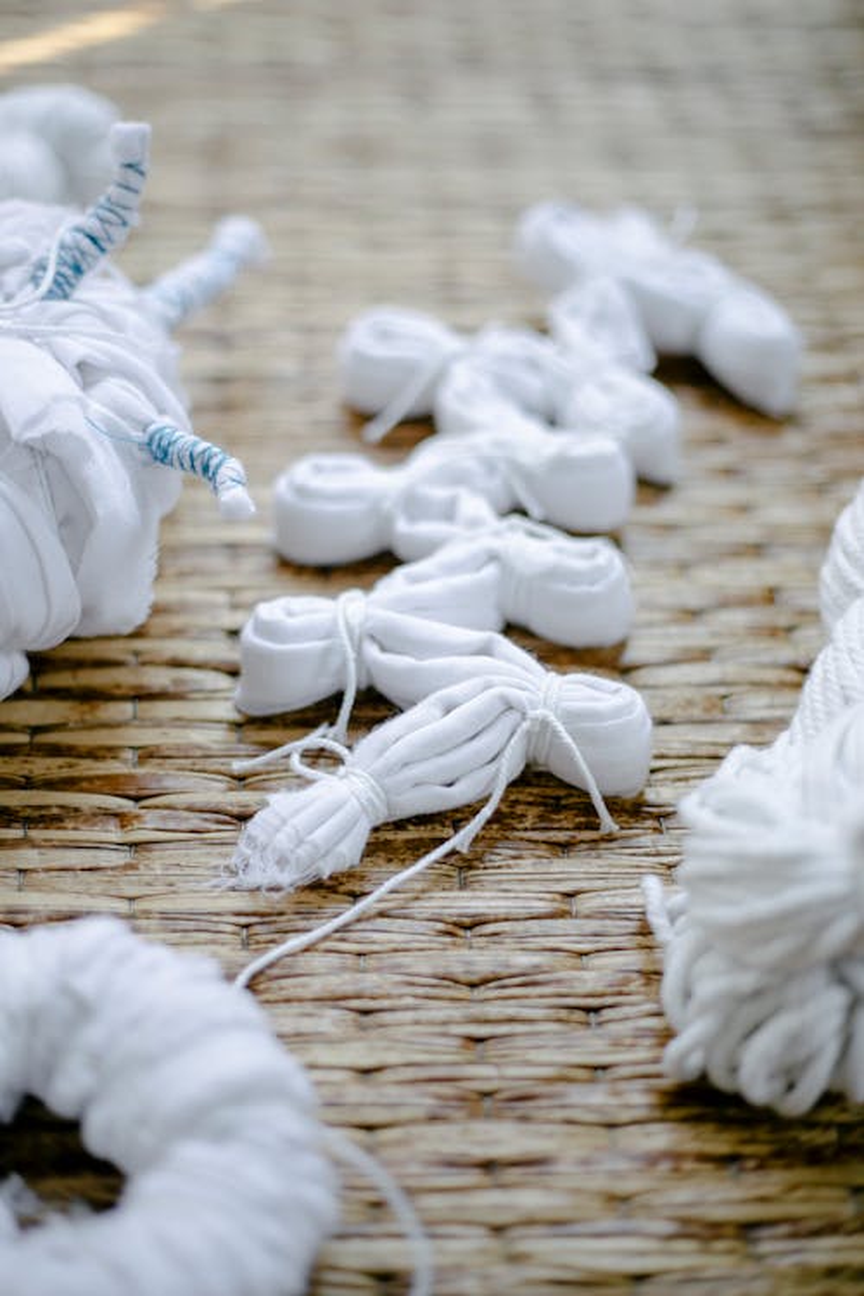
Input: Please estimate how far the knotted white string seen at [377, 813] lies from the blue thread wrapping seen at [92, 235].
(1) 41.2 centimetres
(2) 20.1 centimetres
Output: 2
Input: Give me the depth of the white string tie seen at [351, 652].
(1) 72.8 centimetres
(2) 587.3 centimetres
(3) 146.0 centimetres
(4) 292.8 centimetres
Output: 1
